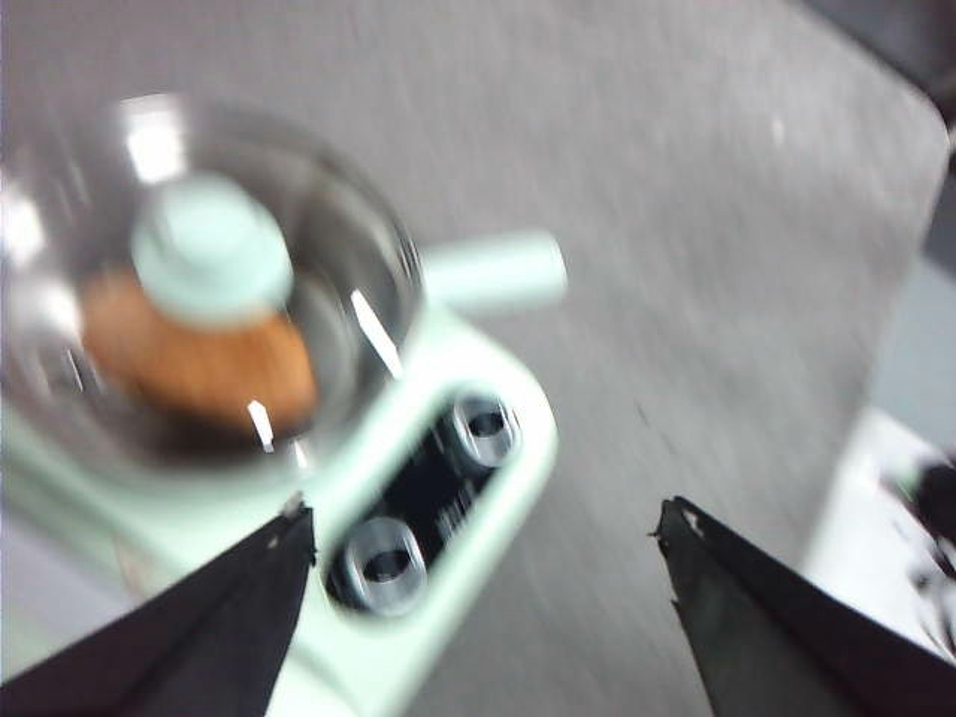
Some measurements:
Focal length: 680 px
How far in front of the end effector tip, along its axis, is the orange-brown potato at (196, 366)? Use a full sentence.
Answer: To be level with the orange-brown potato at (196, 366), the gripper must still advance 0.12 m.
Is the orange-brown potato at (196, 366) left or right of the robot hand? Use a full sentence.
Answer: To line up with the orange-brown potato at (196, 366), the gripper must shift left.
